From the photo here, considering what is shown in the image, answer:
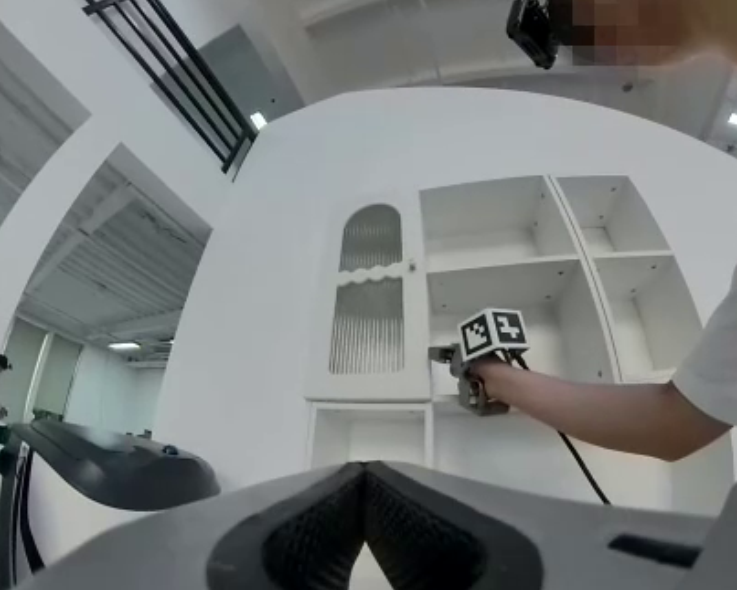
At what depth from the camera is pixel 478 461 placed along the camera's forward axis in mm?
659

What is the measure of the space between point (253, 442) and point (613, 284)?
4.198 feet

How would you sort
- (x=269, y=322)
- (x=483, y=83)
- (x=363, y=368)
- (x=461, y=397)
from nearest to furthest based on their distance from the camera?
(x=461, y=397) < (x=363, y=368) < (x=269, y=322) < (x=483, y=83)

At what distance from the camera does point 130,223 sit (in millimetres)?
1849

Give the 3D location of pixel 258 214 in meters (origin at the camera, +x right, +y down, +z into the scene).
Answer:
(-0.643, -0.488, 1.560)

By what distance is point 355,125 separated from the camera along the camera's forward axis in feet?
5.80

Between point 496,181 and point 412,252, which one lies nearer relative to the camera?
point 412,252

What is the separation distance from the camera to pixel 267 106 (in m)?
4.23

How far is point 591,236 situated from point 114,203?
271.6 cm

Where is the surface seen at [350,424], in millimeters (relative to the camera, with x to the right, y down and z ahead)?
(-55, 402, 794)

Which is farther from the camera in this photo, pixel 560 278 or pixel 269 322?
pixel 269 322

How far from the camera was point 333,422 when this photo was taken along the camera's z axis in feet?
2.22

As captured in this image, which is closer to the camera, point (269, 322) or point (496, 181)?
point (496, 181)

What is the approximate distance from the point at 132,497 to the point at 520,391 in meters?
0.79

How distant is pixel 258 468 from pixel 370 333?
654 mm

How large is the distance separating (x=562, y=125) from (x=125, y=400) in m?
8.41

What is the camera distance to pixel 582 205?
805mm

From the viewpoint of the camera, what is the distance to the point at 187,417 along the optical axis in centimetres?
101.0

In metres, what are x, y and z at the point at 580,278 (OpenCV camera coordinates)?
(0.525, -0.052, 0.600)

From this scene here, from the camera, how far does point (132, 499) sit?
37.8cm

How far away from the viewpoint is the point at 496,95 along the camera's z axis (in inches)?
59.47

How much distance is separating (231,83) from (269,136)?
9.461 feet

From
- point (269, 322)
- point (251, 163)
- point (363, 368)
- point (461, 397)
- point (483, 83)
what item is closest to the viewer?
point (461, 397)
